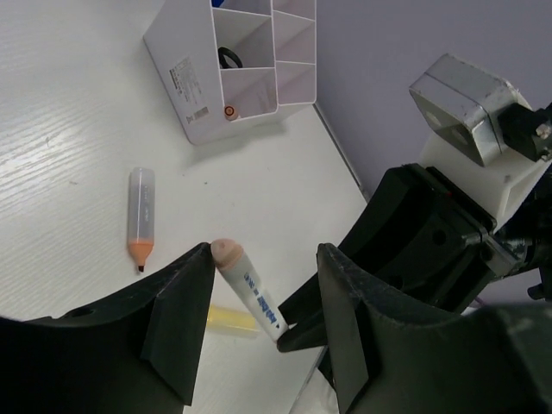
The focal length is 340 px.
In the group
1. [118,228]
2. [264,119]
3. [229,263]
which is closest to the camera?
[229,263]

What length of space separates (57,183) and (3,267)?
0.079 m

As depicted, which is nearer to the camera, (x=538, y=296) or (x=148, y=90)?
(x=538, y=296)

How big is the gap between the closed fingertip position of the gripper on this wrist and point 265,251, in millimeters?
296

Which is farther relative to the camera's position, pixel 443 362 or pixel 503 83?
pixel 503 83

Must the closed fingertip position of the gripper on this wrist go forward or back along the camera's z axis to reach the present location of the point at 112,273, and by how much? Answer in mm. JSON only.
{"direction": "forward", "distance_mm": 154}

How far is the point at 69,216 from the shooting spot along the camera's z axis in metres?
0.290

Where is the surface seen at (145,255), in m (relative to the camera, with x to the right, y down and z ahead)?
(-0.127, 0.042, 0.321)

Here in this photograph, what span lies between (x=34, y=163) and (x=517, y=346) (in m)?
0.341

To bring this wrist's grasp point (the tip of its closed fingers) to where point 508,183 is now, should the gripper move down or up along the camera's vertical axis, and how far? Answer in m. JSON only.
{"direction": "up", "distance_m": 0.030}

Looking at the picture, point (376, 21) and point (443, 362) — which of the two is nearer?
point (443, 362)

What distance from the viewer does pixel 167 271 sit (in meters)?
0.107

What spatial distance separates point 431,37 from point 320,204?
0.317 meters

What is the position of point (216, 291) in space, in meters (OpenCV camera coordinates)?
(-0.069, 0.088, 0.375)

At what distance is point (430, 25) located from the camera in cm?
52.0

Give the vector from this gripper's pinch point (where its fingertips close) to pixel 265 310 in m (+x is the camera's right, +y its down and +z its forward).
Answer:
(-0.001, 0.033, 0.019)

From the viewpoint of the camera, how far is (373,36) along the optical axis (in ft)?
1.854

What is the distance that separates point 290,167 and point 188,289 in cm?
42.9

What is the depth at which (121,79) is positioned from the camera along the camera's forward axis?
0.355 meters

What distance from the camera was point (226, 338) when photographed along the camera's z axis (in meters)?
0.371

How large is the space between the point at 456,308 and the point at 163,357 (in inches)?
6.46

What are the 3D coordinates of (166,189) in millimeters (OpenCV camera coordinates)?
(-120, -25, 363)

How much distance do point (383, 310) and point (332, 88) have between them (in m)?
0.633

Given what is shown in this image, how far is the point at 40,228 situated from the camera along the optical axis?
0.894 feet

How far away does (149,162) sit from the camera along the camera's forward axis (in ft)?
1.168

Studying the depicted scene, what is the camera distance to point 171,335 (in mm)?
90

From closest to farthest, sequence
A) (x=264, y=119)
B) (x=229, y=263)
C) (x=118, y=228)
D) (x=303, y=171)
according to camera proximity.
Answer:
(x=229, y=263), (x=118, y=228), (x=264, y=119), (x=303, y=171)
